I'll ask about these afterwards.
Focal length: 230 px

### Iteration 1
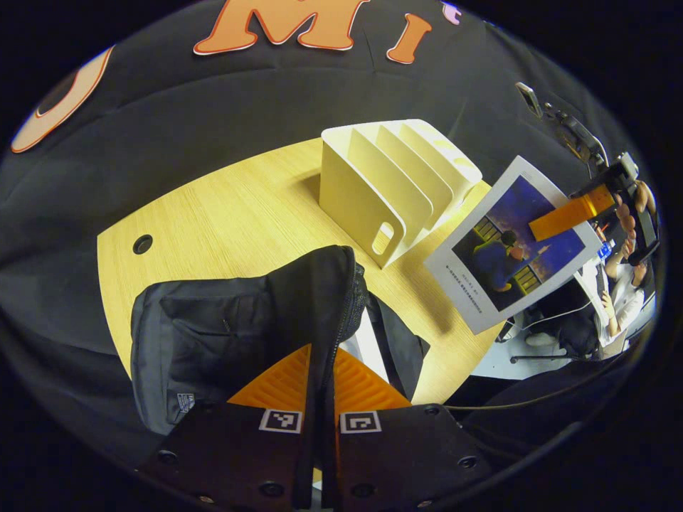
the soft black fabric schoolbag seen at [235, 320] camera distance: 30 cm
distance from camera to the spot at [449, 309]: 42 cm
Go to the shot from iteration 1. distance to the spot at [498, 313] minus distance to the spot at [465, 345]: -11 cm

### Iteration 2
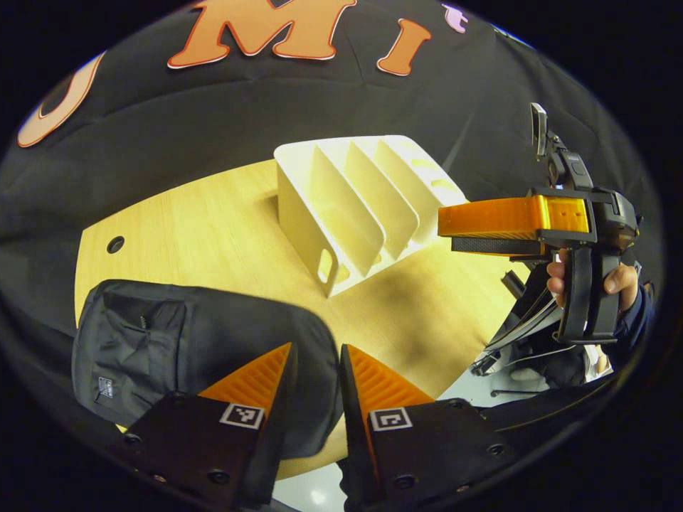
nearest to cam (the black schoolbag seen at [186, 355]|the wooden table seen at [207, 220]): the black schoolbag
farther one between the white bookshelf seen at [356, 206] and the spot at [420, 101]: the spot at [420, 101]
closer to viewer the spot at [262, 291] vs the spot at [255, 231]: the spot at [262, 291]
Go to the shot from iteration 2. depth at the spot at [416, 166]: 47 cm
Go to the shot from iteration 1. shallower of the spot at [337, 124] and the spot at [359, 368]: the spot at [359, 368]
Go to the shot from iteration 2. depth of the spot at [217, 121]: 39 cm
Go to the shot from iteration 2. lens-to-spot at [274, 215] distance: 50 cm
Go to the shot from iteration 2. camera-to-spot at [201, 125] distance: 37 cm
